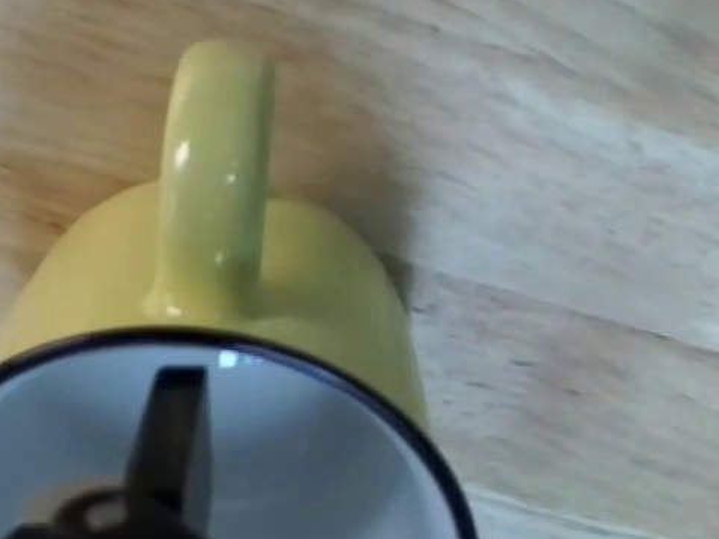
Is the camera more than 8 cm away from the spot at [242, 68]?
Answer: yes
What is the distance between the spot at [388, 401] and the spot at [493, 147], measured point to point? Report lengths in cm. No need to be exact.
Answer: 9
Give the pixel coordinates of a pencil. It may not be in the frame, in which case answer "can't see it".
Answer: can't see it
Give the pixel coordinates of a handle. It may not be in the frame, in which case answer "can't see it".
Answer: [216, 164]
